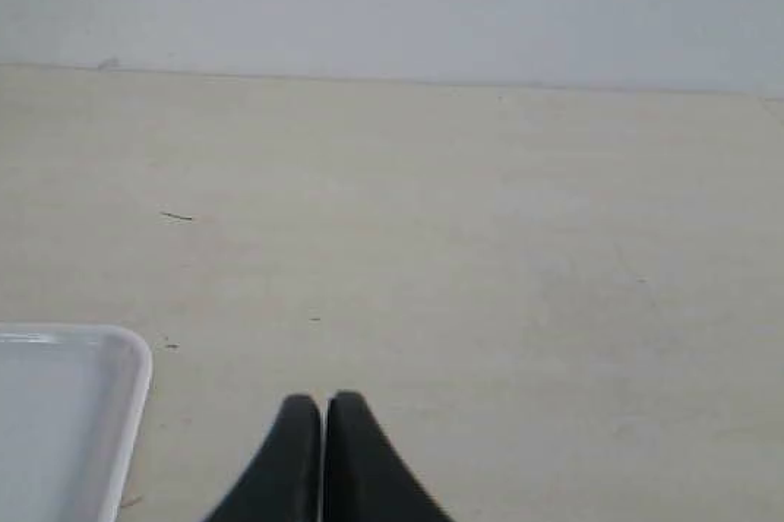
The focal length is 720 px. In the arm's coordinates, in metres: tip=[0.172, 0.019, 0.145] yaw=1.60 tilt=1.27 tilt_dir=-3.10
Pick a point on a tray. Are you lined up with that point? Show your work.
Tray: pixel (2, 426)
Going straight down, the gripper lands: below the image
Offset right in the image: about -0.149 m
Offset up in the image: about 0.138 m
Image right, in the arm's axes = (cos(yaw), sin(yaw)) = (cos(1.60), sin(1.60)) = (-0.029, 1.000)
Image up, in the arm's axes = (-sin(yaw), cos(yaw)) = (-1.000, -0.029)
Move = offset right * image right + offset up * image up = -0.149 * (-0.029, 1.000) + 0.138 * (-1.000, -0.029) = (-0.134, -0.153) m
Goal = tip + move = (0.172, 0.019) + (-0.134, -0.153) = (0.038, -0.134) m
Length of the move = sqrt((-0.134)^2 + (-0.153)^2) = 0.203 m
Lined up (within 0.02 m)? 0.203 >= 0.02, so no
